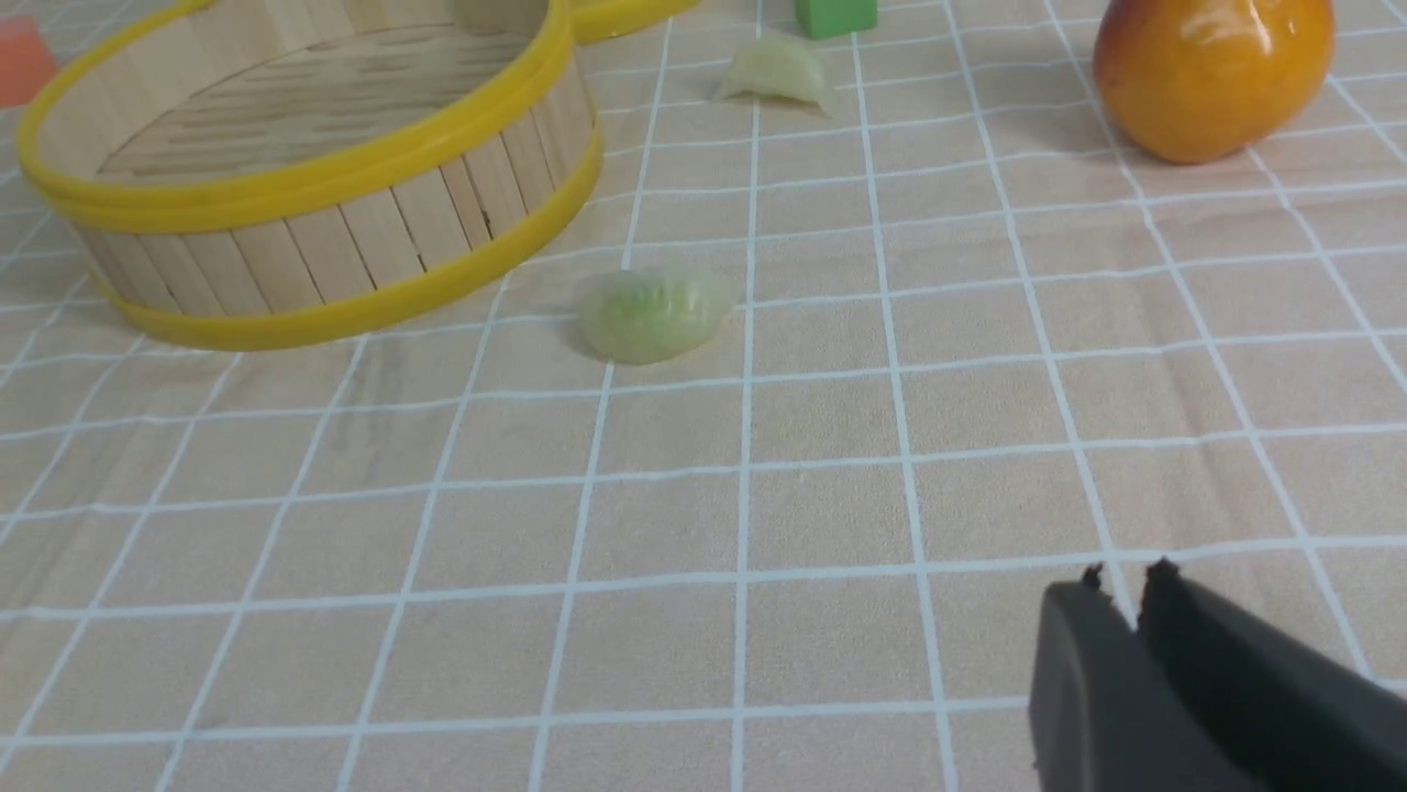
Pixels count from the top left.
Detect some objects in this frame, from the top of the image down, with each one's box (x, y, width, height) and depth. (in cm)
1. orange pumpkin: [1093, 0, 241, 164], 34.8 cm
2. round wooden tray: [16, 0, 586, 350], 43.8 cm
3. pale green object: [713, 34, 127, 84], 46.4 cm
4. pale green object: [575, 267, 163, 98], 33.2 cm

